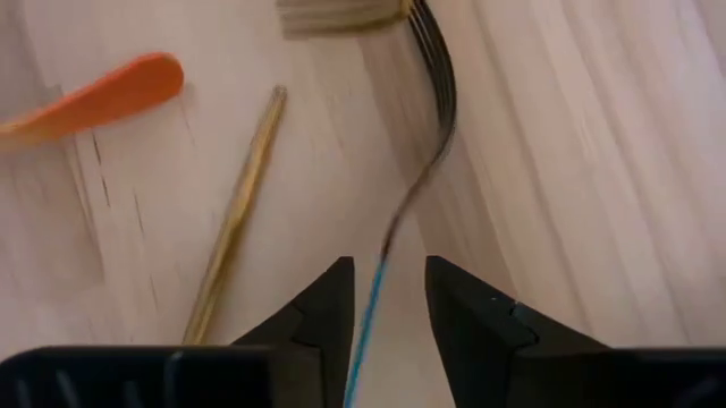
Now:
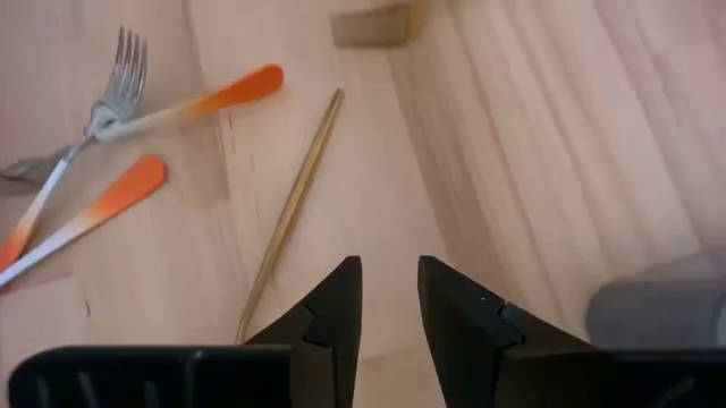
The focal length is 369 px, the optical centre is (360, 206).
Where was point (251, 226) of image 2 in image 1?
[144, 326]
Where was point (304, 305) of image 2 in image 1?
on the gripper
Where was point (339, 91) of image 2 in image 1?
[280, 89]
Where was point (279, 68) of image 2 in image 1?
[173, 59]
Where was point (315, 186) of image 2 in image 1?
[248, 254]
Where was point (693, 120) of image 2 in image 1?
out of view
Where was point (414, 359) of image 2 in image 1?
out of view
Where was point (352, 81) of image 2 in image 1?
[300, 73]
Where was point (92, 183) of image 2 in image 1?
out of view
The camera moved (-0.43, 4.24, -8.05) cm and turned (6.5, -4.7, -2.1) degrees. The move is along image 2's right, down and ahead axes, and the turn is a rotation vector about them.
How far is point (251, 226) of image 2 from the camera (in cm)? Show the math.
Same point in image 1: (144, 326)
Lens distortion: small
Corrected for the turn = (144, 326) rotated by (-6.5, 4.7, 2.1) degrees = (170, 360)
Shift in y = 360 - 226 = 134 px
Pixels from centre = 360 - 206 = 154 px
Depth = (focal length * move down - pixels from centre * move ahead) / shift = (369 * 4.24 - 154 * (-8.05)) / 134 = (1564.56 - (-1239.7)) / 134 = 2804.26 / 134 = 20.9 cm
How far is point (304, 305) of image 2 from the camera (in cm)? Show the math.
Same point in image 1: it moves with the camera, so can't triangulate
Estimated depth: about 7.2 cm
